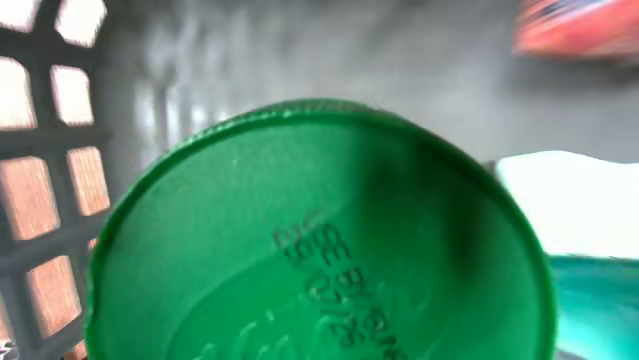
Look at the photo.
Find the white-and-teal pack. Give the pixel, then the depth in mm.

(589,190), 135 mm

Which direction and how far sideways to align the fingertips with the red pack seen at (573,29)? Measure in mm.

right by 80

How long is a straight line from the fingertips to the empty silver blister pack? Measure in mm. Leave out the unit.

Not visible.

